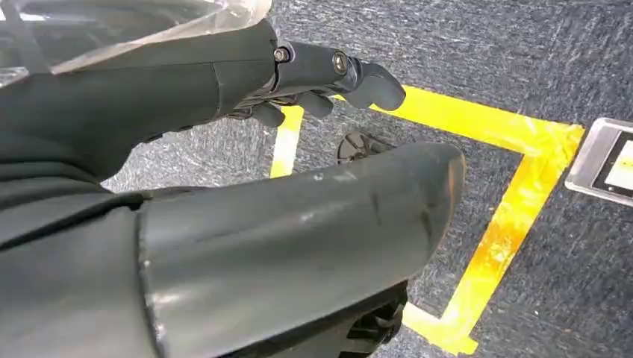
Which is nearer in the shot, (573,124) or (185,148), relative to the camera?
(573,124)

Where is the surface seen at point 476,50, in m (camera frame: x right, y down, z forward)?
(0.217, -0.184, 0.446)

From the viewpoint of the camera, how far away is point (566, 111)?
1.368ft

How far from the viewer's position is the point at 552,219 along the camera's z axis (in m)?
0.458

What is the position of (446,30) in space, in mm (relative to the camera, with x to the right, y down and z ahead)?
(180, -216, 457)

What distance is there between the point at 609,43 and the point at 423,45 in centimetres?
22.0

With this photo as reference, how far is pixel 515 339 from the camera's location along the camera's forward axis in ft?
1.738

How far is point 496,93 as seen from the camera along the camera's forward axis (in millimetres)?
449

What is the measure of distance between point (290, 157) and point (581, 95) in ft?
1.521

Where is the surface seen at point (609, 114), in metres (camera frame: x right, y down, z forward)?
(0.363, -0.084, 0.399)

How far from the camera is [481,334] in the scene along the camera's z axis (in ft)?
1.816

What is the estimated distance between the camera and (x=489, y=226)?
19.77 inches

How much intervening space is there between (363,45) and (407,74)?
0.088m

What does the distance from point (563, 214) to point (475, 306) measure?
21.1cm

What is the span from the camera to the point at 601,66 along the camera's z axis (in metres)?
0.391

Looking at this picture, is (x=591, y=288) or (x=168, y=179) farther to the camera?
(x=168, y=179)

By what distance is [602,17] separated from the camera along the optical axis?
38.0cm

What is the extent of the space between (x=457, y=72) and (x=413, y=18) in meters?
0.106

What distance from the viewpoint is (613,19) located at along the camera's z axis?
1.238 feet

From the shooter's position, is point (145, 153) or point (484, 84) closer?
point (484, 84)

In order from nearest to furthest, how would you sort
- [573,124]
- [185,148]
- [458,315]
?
[573,124]
[458,315]
[185,148]

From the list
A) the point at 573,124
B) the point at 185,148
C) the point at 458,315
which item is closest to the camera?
the point at 573,124

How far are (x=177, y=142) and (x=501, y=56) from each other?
70.7 centimetres
